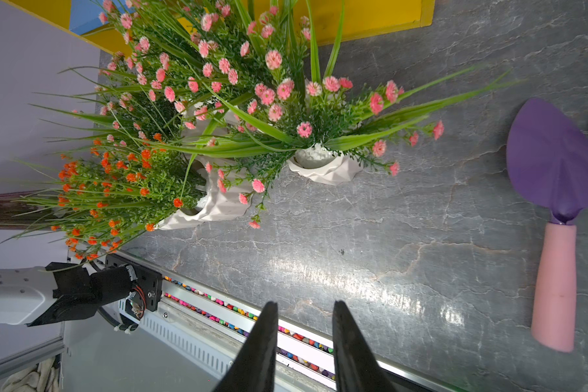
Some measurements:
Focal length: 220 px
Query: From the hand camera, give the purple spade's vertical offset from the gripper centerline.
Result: 19 millimeters up
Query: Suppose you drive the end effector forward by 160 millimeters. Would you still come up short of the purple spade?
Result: no
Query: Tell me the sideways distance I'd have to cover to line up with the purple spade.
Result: 214 millimeters to the right
